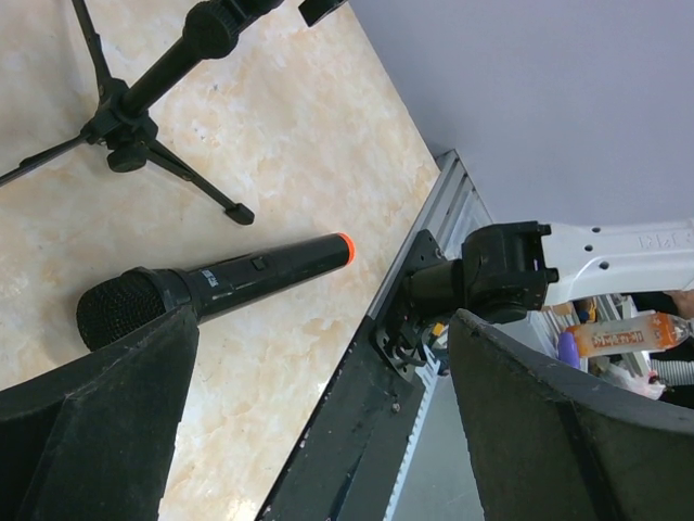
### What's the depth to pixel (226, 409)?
about 318 millimeters

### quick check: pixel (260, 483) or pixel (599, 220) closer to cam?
pixel (260, 483)

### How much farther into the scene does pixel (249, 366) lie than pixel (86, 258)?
about 75 millimeters

